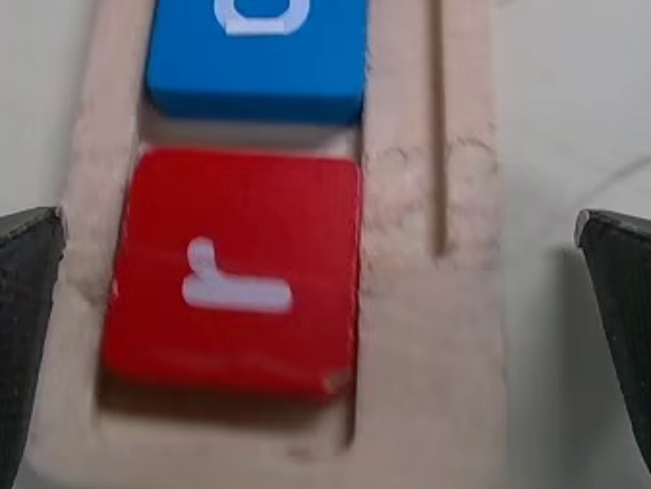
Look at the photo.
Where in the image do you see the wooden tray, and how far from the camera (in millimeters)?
(447, 354), 99 millimeters
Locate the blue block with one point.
(257, 22)
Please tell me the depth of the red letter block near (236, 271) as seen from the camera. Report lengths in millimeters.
97
